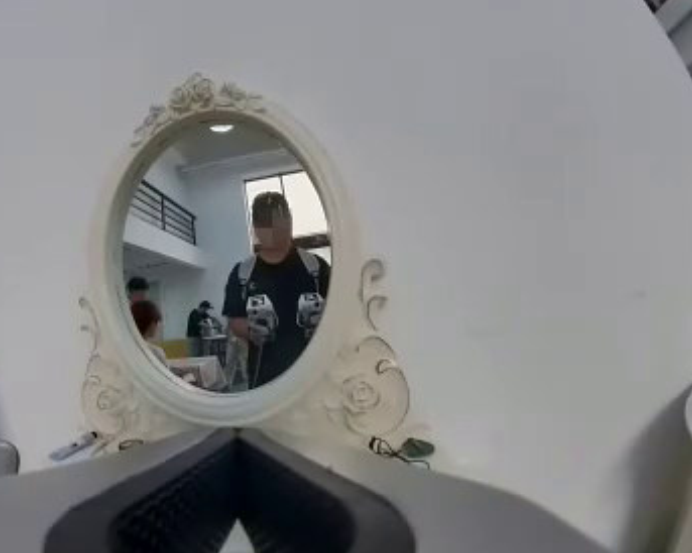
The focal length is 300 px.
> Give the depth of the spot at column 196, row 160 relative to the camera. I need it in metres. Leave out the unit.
0.537
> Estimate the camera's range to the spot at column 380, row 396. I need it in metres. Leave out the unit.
0.503
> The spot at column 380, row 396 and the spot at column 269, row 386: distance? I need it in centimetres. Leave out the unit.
18.6
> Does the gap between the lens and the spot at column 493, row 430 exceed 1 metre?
No.
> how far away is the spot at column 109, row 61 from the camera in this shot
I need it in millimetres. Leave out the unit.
499
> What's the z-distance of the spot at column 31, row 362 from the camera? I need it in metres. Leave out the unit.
0.430
